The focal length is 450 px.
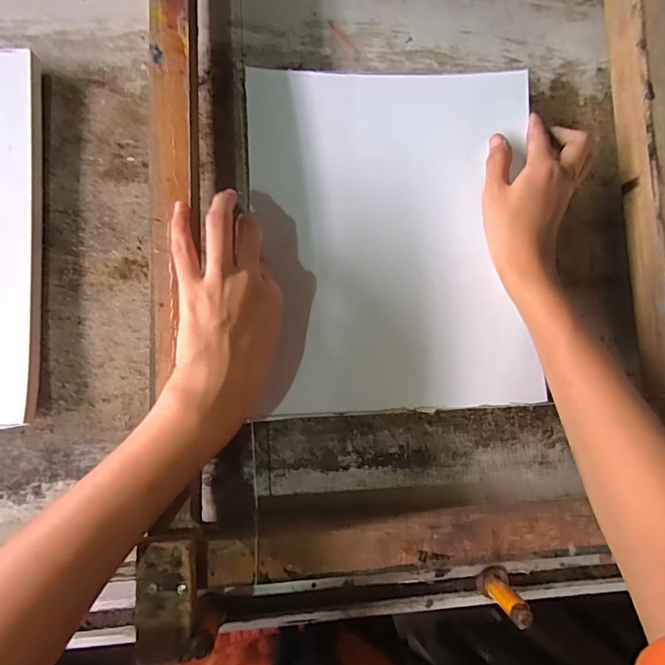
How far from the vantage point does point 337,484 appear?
345 millimetres

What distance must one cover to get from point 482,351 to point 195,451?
0.221m

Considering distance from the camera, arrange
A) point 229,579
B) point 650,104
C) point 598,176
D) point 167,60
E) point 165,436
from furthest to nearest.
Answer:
point 598,176, point 650,104, point 167,60, point 229,579, point 165,436

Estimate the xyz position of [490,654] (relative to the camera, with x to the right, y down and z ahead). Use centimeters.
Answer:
(36.0, 73.2, 103.0)

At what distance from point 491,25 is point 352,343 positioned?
0.309 m

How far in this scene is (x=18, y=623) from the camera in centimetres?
20.9

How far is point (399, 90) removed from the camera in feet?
1.191

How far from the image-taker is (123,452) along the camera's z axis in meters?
0.250

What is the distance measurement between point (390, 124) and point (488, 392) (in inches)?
8.83

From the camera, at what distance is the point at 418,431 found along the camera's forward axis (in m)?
0.356

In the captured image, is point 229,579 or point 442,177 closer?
point 229,579

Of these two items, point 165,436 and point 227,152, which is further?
point 227,152

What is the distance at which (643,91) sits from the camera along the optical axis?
1.173 feet

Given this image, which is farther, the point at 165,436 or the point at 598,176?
the point at 598,176

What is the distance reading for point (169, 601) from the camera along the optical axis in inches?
10.45

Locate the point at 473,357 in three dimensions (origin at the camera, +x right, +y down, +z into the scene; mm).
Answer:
(108, 19, 348)

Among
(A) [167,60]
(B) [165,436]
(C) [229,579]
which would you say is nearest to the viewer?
(B) [165,436]

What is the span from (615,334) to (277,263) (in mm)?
284

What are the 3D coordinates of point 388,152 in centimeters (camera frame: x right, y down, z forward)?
(4.4, -14.3, 35.9)

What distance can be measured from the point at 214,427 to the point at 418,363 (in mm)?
162

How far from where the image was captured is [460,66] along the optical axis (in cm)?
39.3

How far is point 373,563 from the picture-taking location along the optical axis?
292 millimetres

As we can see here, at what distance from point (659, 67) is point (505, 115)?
120 mm
